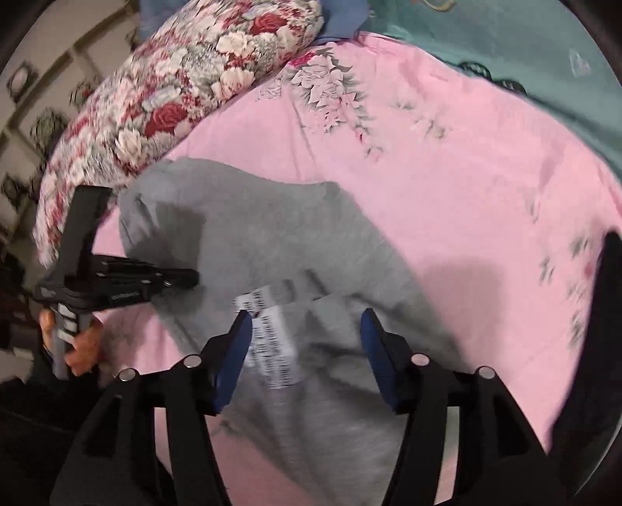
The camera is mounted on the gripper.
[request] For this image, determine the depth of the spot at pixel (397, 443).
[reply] Depth: 148 millimeters.
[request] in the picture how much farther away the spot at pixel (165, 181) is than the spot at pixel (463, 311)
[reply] Looks like 95 millimeters.
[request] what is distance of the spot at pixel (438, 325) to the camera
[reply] Approximately 182 millimeters.
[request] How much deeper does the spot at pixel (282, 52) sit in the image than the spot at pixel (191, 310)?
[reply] Depth difference is 121 millimeters.
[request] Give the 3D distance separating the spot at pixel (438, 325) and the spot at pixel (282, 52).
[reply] They're about 520 millimeters apart.
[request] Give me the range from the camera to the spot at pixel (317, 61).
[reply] 357 millimeters or so.
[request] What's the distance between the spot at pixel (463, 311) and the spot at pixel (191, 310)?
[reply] Approximately 274 millimeters.
